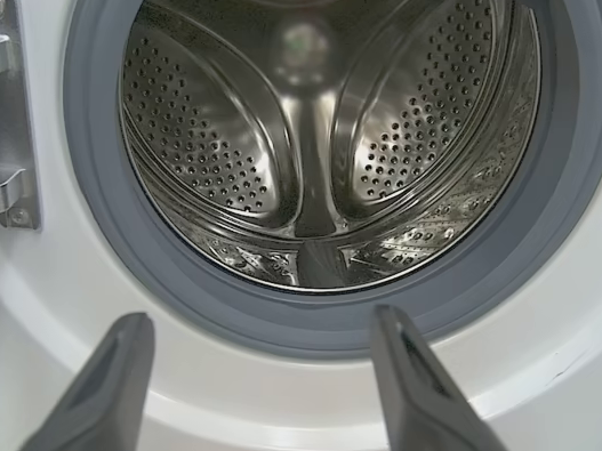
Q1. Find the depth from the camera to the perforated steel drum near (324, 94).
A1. ~58.8cm.

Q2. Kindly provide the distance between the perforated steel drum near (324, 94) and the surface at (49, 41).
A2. ~34.8cm.

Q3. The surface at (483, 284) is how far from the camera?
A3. ~37.7cm.

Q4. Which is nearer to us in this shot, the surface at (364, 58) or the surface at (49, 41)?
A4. The surface at (49, 41).

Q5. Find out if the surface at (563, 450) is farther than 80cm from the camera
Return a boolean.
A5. False

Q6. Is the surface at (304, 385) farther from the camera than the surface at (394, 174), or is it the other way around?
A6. The surface at (394, 174).

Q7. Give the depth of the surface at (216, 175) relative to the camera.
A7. ~62.8cm.

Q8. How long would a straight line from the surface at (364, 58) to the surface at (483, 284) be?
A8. ~29.3cm.

